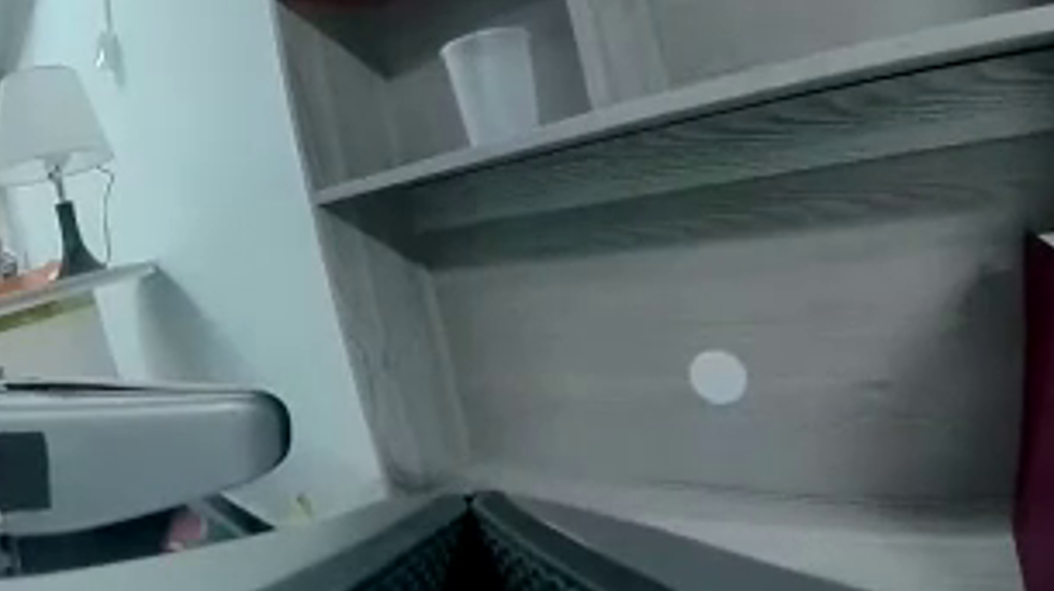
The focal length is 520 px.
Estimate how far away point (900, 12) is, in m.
0.283
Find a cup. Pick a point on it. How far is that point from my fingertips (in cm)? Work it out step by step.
Where the fingertips would meet: at (445, 496), depth ≈ 10.7 cm
Cup: at (485, 81), depth ≈ 36.3 cm
Ahead = object depth − fingertip depth = 36.3 − 10.7 = 25.6 cm
Right of the fingertips ≈ 1.2 cm
Down from the fingertips ≈ -17.4 cm
Straight-line distance = √(ahead² + right² + down²) = √(25.6² + 1.2² + (-17.4)²) = 31.0 cm
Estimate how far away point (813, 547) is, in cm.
33.0
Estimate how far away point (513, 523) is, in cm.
9.4
